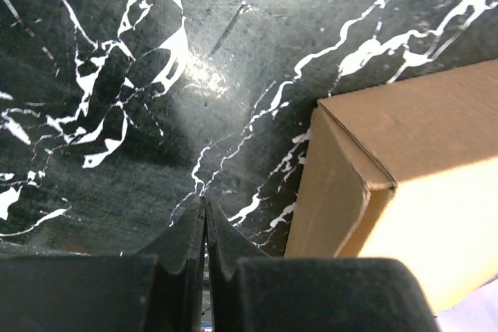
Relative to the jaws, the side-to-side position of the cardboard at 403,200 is 79 mm right.
